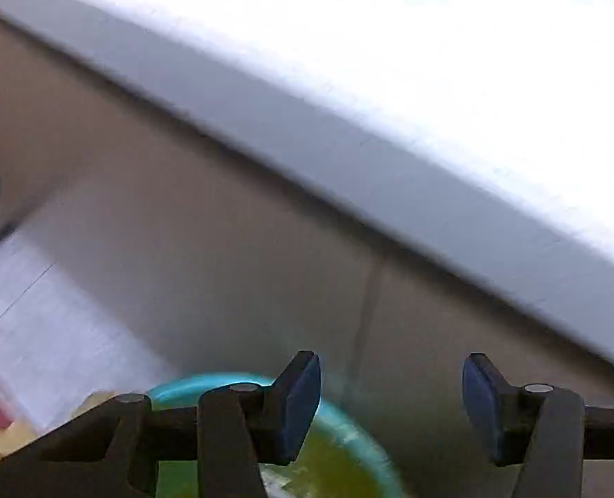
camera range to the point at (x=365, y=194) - 9.0 in
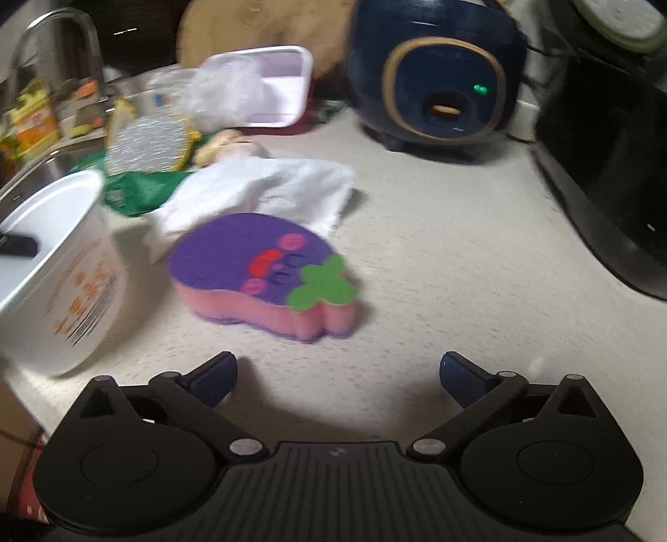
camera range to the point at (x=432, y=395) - 5.7 in
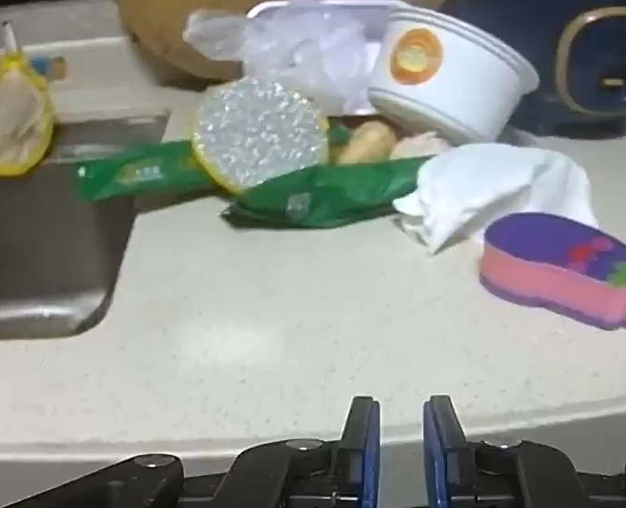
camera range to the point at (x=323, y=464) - 4.2 in
